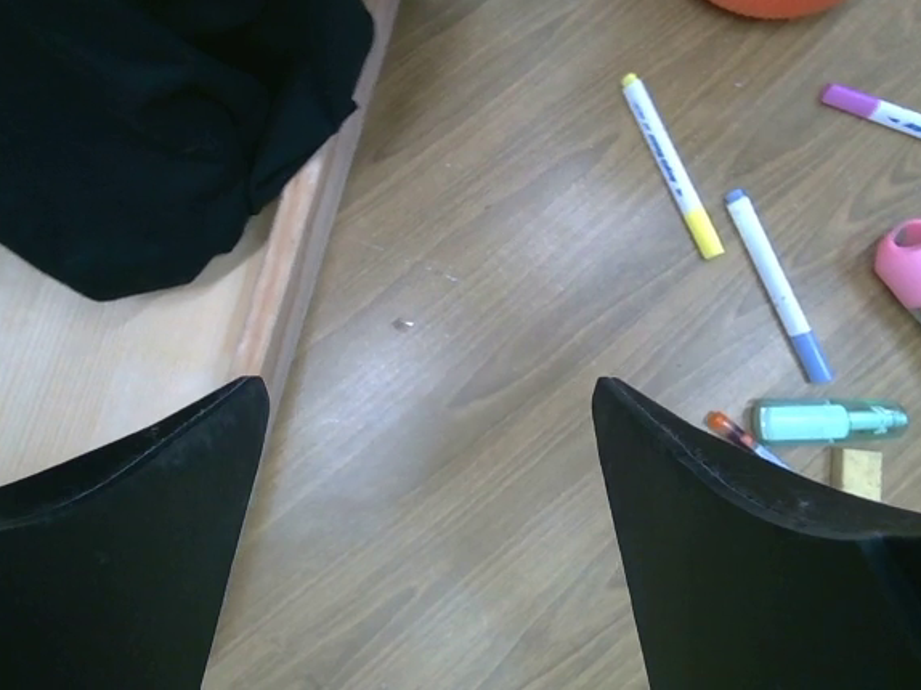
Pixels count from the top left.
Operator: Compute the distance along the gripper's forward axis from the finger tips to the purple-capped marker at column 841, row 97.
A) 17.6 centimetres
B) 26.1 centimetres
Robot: B
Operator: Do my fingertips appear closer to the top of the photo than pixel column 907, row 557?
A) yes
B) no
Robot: A
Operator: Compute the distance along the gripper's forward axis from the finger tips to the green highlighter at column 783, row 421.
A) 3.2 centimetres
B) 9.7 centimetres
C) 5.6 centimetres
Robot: B
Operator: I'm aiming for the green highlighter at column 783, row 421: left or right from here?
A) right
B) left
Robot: A
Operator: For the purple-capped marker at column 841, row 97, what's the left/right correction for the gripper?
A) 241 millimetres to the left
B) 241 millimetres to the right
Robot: B
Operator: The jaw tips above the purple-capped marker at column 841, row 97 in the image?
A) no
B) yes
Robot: A
